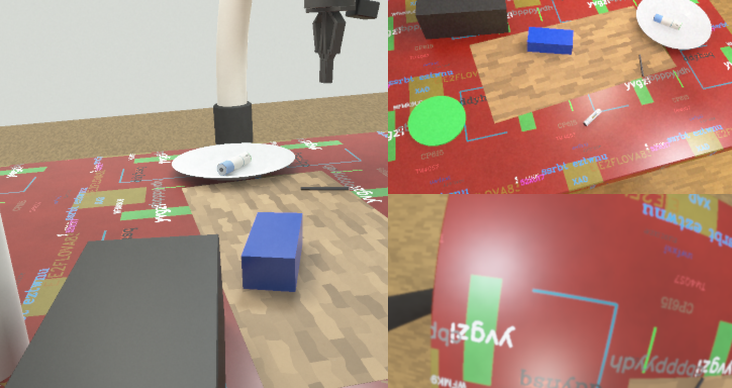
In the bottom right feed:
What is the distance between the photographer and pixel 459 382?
0.198 m

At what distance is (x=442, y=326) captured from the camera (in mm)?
193

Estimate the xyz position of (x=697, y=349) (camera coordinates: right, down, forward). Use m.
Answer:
(0.143, 0.056, 0.209)

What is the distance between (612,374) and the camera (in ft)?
0.674

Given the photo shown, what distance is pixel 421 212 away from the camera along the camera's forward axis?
31.26 inches

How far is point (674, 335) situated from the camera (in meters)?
0.206

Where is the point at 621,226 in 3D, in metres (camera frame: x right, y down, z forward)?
(0.053, -0.057, 0.196)

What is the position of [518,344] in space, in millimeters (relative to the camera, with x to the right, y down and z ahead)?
(-36, 46, 198)

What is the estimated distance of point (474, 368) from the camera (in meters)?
0.198

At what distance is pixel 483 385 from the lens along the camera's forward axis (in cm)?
20.0

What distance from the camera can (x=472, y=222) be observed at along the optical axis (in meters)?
0.188

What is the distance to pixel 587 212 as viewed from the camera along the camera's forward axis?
193 millimetres
